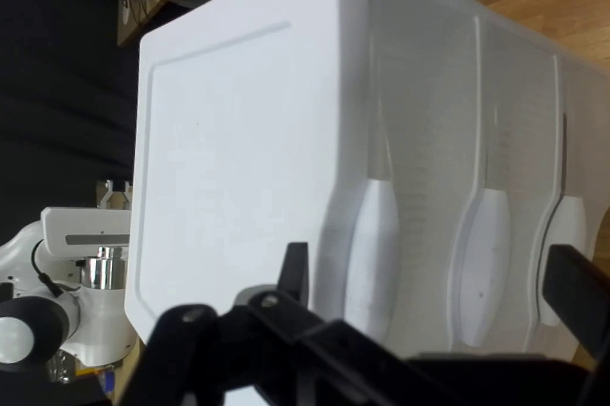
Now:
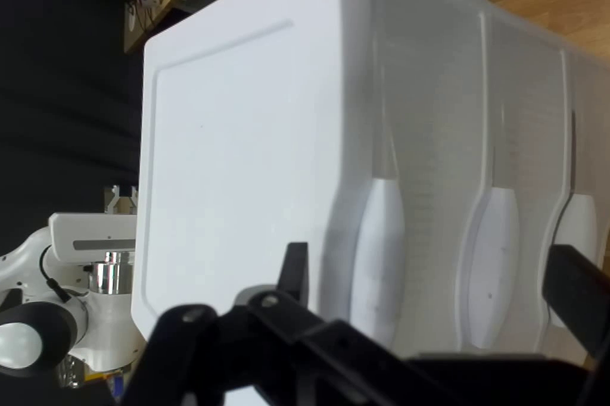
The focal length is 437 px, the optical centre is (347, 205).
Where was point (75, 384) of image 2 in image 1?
[65, 379]
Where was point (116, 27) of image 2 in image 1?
[109, 21]
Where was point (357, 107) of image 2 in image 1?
[353, 109]
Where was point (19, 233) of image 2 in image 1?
[10, 227]
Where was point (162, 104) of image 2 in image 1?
[157, 100]
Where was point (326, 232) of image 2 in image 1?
[321, 232]
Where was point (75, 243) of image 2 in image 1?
[67, 237]
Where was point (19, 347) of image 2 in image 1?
[11, 341]
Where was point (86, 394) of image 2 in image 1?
[76, 389]
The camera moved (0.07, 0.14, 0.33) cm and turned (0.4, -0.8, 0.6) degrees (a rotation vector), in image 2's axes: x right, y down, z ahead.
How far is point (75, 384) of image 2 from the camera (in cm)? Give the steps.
Match in image 1: (65, 379)
Lens distortion: small
With the camera's turn undone = (65, 379) rotated by (-0.4, 0.8, -0.6) degrees = (75, 384)
Parallax in x = 75 - 75 = 0 px, too small to triangulate
Estimated depth ~ 136.8 cm
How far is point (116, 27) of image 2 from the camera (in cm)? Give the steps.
Match in image 1: (109, 21)
Lens distortion: small
With the camera's turn undone = (109, 21) rotated by (-0.4, 0.8, -0.6) degrees = (116, 28)
Parallax in y = 28 - 27 = 1 px, too small to triangulate
Estimated depth ~ 178.2 cm
